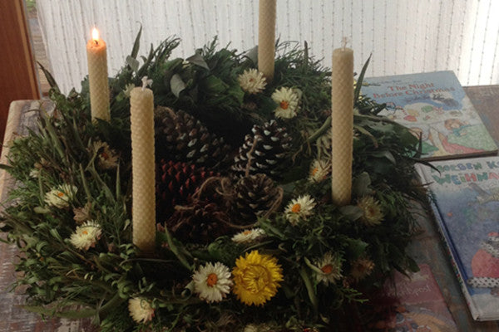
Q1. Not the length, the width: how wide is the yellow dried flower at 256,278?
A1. 1.9 in

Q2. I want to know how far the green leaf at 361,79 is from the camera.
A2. 43.6 in

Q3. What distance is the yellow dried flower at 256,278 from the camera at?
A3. 36.1 in

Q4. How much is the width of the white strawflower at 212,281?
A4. 1.5 in

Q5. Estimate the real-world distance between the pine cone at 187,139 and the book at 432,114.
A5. 17.3 in

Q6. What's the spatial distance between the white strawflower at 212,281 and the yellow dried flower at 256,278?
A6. 1.6 in

